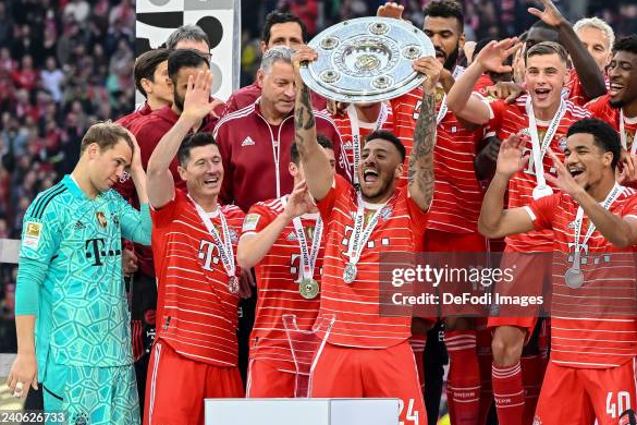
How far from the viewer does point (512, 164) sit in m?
13.3

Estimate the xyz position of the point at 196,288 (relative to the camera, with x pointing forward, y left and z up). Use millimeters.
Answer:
(13899, 592, -367)

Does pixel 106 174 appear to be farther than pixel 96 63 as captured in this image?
No

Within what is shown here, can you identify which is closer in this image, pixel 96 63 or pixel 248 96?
pixel 248 96

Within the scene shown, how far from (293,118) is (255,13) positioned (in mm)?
19115

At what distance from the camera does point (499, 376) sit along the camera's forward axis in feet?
46.5

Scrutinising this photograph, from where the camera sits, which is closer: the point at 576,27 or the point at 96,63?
the point at 576,27

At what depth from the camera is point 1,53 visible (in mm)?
33937

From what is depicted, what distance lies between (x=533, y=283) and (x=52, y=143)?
1712 centimetres

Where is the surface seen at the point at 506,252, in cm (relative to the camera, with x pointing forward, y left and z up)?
(1467, -97, -20)

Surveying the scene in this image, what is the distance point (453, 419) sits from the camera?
14883 millimetres

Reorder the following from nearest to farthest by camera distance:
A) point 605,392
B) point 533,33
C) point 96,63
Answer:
point 605,392 < point 533,33 < point 96,63

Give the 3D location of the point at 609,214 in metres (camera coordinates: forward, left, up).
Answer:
(12.76, -1.30, -0.01)

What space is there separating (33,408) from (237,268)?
1.29 metres

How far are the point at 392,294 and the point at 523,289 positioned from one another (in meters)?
1.42

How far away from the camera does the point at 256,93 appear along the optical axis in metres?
15.6

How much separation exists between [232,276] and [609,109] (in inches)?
87.4

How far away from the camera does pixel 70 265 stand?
13719 millimetres

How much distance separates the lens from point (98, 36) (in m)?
33.7

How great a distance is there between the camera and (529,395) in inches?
585

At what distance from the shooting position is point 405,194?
531 inches

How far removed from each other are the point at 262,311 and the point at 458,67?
222 cm

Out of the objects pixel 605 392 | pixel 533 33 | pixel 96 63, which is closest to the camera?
pixel 605 392
